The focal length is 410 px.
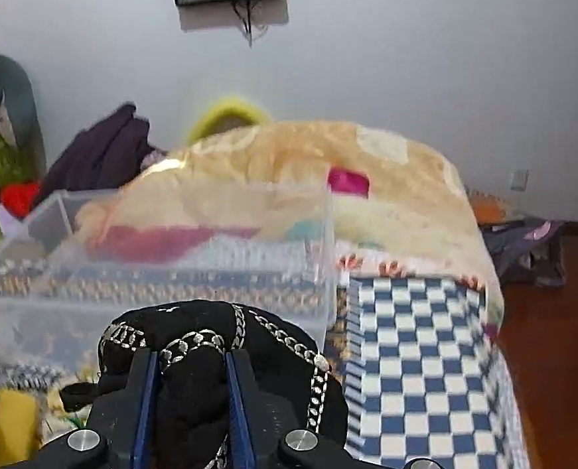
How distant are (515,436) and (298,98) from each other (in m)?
1.498

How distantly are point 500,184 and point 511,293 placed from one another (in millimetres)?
537

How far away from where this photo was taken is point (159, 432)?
3.96 inches

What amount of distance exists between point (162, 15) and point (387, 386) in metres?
1.596

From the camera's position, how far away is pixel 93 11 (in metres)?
1.381

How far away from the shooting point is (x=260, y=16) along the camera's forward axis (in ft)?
4.621

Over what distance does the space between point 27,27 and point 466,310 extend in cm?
193.1

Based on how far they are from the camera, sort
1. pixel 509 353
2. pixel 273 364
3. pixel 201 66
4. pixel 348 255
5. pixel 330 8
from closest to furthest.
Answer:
1. pixel 273 364
2. pixel 348 255
3. pixel 509 353
4. pixel 330 8
5. pixel 201 66

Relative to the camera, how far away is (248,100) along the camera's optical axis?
157.3cm

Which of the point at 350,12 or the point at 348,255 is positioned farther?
the point at 350,12

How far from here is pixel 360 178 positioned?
80.2cm

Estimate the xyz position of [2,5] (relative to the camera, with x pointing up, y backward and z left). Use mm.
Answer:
(1104, -1324, 1208)

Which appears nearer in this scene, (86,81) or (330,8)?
(330,8)

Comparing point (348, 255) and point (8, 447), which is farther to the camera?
point (348, 255)

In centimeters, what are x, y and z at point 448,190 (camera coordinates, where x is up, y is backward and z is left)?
(9.1, -79.9, -33.3)

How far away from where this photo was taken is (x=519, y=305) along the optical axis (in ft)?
4.324

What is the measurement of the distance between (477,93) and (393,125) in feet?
1.316

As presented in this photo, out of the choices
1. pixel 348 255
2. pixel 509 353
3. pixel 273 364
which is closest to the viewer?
pixel 273 364

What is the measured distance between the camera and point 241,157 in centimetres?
85.5

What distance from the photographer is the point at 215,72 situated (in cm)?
152.0

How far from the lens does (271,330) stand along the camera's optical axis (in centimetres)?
14.4

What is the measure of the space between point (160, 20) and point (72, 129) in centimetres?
64.9

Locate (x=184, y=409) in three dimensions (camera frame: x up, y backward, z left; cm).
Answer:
(-4.9, -10.5, 2.8)
